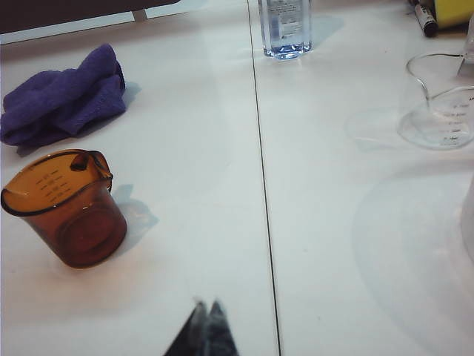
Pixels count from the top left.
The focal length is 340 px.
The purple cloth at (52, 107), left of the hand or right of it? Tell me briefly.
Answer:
Pretty sure it's left.
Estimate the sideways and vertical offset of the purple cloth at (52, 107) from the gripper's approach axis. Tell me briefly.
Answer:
Move 186 mm left and 36 mm down.
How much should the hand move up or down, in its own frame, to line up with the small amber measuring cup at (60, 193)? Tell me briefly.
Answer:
Move 52 mm down.
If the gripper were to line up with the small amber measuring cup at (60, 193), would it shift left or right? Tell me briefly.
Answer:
It's left for the small amber measuring cup at (60, 193).
